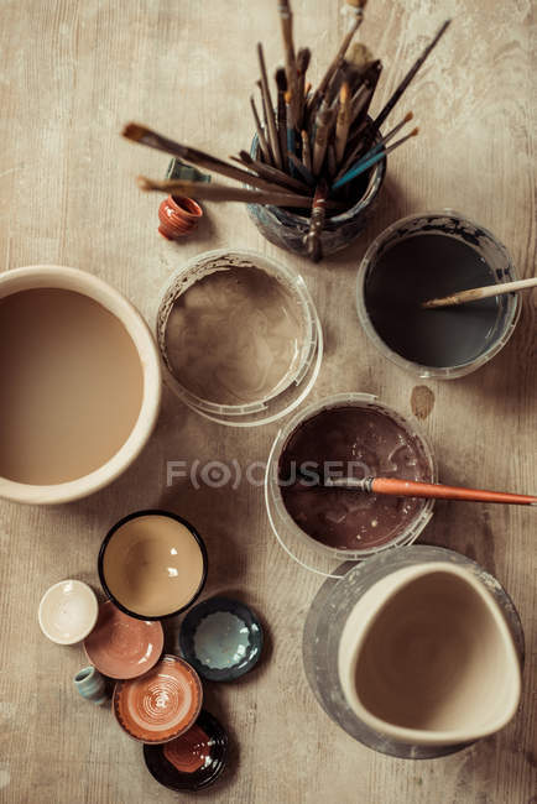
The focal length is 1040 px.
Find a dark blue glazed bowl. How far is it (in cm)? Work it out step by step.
Location: (220, 638)
Edge pixels: (199, 604), (243, 674)
Size in pixels = sqrt((243 - 199)^2 + (674 - 604)^2) = 83 px
True size ≈ 6.6 cm
Distance = focal length * true size / size in pixels = 1040 * 6.6 / 83 = 82.7 cm
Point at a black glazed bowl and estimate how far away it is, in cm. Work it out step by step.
Location: (111, 537)
Edge pixels: (115, 605), (186, 520)
Size in pixels = sqrt((186 - 115)^2 + (605 - 520)^2) = 111 px
True size ≈ 8.6 cm
Distance = focal length * true size / size in pixels = 1040 * 8.6 / 111 = 80.6 cm
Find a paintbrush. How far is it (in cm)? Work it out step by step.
Location: (228, 193)
Edge pixels: (136, 181), (339, 205)
Size in pixels = sqrt((339 - 136)^2 + (205 - 181)^2) = 204 px
True size ≈ 13.1 cm
Distance = focal length * true size / size in pixels = 1040 * 13.1 / 204 = 66.8 cm
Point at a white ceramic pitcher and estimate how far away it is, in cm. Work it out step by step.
Location: (429, 658)
Edge pixels: (371, 586), (491, 732)
Size in pixels = sqrt((491 - 371)^2 + (732 - 586)^2) = 189 px
True size ≈ 13.0 cm
Distance = focal length * true size / size in pixels = 1040 * 13.0 / 189 = 71.5 cm
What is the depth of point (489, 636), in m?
0.70
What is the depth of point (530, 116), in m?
0.84
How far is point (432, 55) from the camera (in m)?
0.84
